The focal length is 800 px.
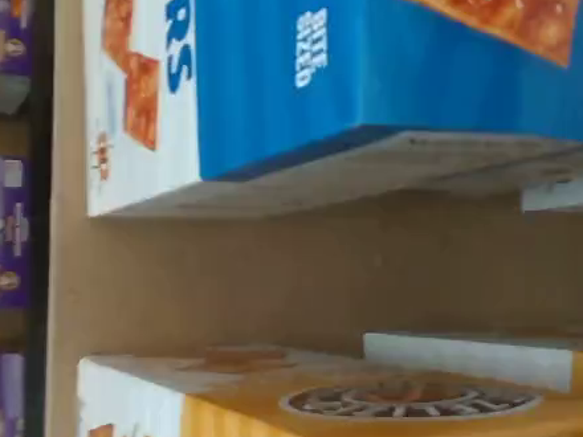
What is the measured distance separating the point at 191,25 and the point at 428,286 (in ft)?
0.713

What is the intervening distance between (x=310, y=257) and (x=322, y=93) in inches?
8.66

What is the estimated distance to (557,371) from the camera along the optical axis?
0.249m

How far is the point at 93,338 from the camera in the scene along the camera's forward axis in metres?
0.314

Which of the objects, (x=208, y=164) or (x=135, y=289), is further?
(x=135, y=289)

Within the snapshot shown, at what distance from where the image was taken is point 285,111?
154 millimetres

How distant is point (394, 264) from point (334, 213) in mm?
39

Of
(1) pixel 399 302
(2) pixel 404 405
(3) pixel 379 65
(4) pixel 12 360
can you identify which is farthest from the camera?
(4) pixel 12 360

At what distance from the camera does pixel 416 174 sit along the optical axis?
0.204 m

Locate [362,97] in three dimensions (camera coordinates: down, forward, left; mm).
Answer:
(-20, 128, -11)

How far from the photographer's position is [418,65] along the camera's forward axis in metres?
0.129

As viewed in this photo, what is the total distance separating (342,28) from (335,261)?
0.766ft

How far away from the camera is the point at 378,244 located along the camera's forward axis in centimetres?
37.3

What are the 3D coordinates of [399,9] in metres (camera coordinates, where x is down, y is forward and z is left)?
(-0.034, 0.130, -0.018)

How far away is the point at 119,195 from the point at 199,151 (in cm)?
8.2

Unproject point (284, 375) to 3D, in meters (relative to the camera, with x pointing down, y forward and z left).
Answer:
(0.042, 0.214, 0.002)

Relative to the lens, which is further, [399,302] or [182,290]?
[399,302]

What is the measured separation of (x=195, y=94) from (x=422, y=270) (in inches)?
8.23

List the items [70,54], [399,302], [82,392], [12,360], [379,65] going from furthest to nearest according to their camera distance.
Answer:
1. [12,360]
2. [399,302]
3. [70,54]
4. [82,392]
5. [379,65]

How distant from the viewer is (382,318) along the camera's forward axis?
370mm

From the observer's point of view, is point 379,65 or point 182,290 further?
point 182,290

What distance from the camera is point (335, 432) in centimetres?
13.2

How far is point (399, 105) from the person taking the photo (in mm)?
128
